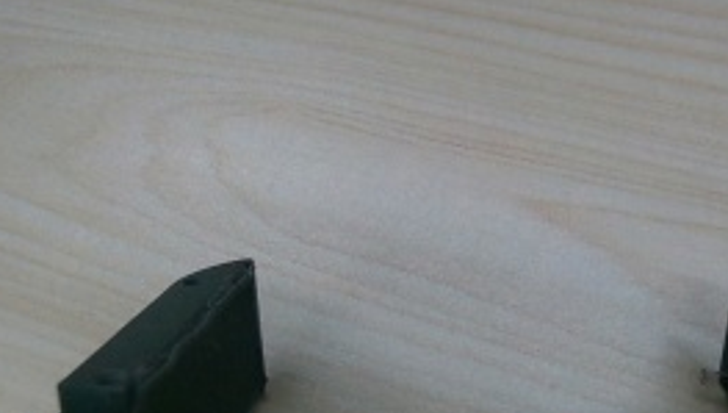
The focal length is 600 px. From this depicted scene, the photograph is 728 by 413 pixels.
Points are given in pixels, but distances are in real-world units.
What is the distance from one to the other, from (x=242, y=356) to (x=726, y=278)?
0.09 meters

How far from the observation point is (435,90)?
0.450 ft

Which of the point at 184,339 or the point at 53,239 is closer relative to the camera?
the point at 184,339

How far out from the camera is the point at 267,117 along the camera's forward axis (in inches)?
5.43

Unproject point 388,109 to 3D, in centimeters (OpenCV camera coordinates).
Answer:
(0.6, -2.1, 13.5)

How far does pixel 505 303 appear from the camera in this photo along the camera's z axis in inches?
4.24

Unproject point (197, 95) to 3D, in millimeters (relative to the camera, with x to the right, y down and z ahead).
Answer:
(-37, -25, 144)

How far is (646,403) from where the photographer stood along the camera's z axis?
0.10m

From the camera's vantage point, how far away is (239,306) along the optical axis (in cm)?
8.1

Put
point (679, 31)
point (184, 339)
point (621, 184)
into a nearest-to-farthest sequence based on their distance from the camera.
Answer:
1. point (184, 339)
2. point (621, 184)
3. point (679, 31)

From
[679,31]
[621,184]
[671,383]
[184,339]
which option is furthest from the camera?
[679,31]

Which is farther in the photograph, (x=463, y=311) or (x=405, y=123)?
(x=405, y=123)

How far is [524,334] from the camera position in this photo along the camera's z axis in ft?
0.34

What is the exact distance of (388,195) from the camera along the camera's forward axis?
0.404ft

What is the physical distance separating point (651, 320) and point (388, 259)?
0.164ft

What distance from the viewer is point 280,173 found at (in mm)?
129

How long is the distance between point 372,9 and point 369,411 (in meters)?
0.10

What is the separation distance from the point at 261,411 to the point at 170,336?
0.133ft

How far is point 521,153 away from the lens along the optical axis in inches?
4.93

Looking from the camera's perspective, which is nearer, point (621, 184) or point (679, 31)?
point (621, 184)

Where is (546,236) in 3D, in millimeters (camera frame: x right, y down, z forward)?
(36, 6, 114)

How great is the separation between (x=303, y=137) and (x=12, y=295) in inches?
2.48

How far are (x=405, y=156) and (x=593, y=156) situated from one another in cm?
4.0
